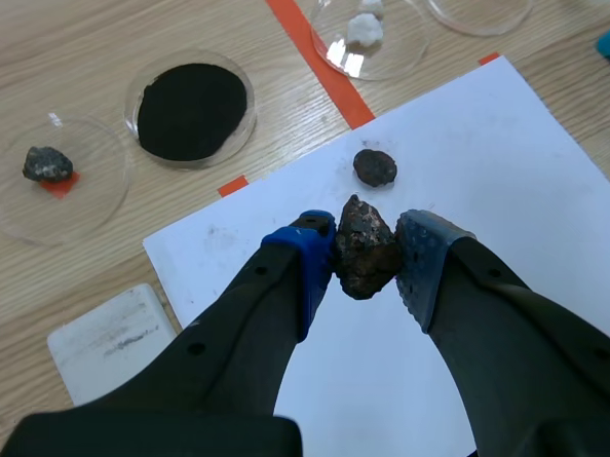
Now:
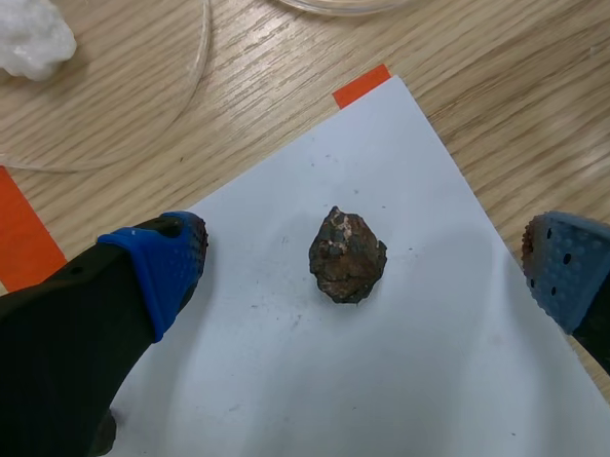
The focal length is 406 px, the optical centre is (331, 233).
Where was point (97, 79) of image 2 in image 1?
[384, 49]
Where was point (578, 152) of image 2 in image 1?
[582, 86]
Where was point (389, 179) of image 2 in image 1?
[503, 91]
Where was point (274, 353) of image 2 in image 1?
[460, 152]
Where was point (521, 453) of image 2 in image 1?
[575, 204]
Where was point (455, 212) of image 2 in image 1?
[532, 104]
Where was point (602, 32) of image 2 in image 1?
[585, 45]
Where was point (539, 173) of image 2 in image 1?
[566, 93]
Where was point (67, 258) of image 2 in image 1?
[371, 110]
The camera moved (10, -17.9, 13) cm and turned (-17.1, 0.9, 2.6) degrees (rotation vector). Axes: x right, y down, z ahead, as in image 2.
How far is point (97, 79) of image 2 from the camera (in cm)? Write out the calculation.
In image 1: (384, 49)
Lens distortion: small
Without the rotation = (384, 49) rotated by (17.1, -0.9, -2.6) degrees = (375, -128)
Parallax in x = 375 - 97 = 278 px
Pixels from centre = 375 - 331 = 44 px
Depth = (focal length * move right - pixels from centre * move ahead) / parallax = (406 * 10 - 44 * 13) / 278 = (4060 - 572) / 278 = 3488 / 278 = 12.5 cm
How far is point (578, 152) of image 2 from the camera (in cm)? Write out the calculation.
In image 1: (582, 86)
Lens distortion: small
Without the rotation = (582, 86) rotated by (17.1, -0.9, -2.6) degrees = (607, -85)
Parallax in y = -85 - 152 = -237 px
Pixels from centre = -85 - 233 = -318 px
Depth = (focal length * move down - pixels from centre * move ahead) / parallax = (406 * (-17.9) - (-318) * 13) / (-237) = (-7267.4 - (-4134)) / (-237) = -3133.4 / (-237) = 13.2 cm
